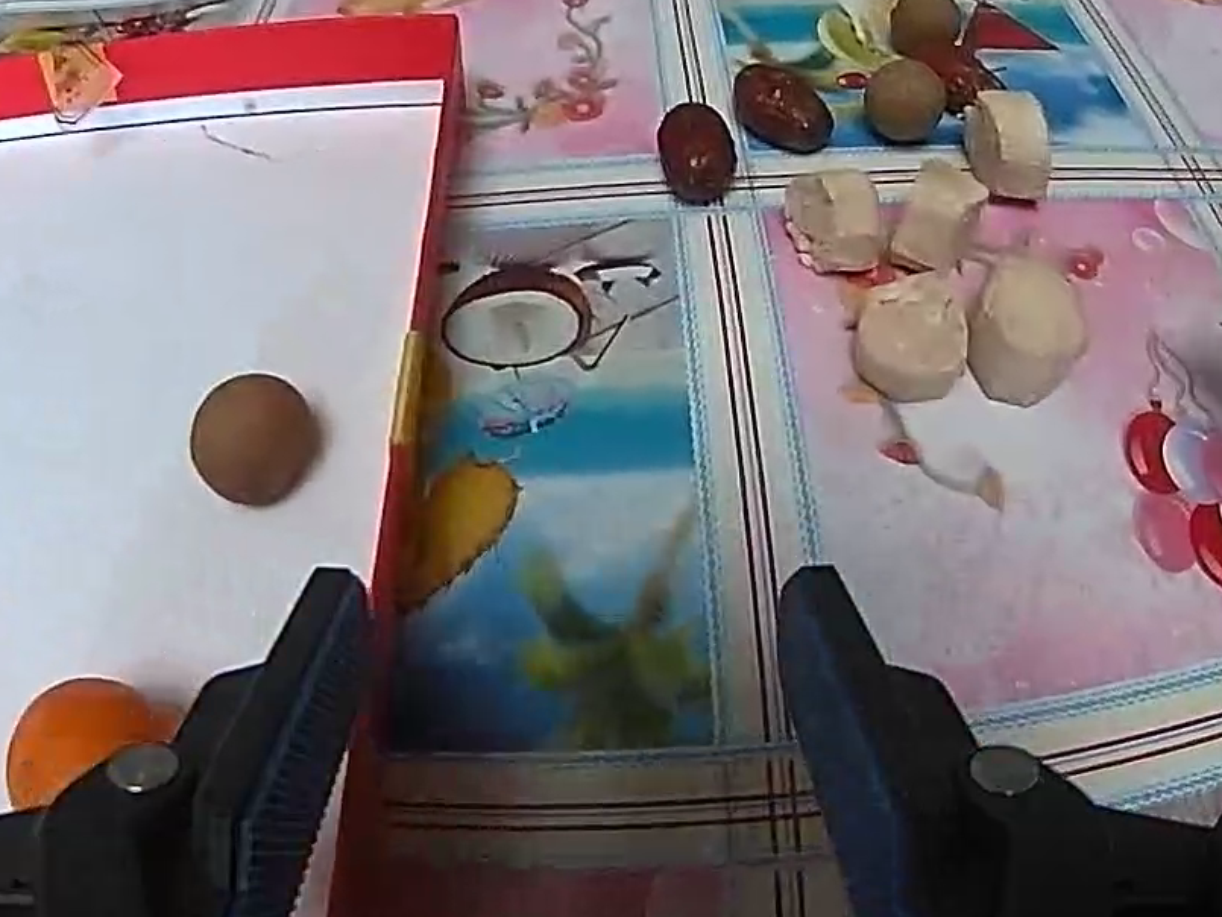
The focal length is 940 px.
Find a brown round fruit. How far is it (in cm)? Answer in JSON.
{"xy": [254, 433], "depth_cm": 17.0}
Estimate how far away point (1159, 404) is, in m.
0.18
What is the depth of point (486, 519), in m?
0.18
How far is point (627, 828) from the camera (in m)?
0.14
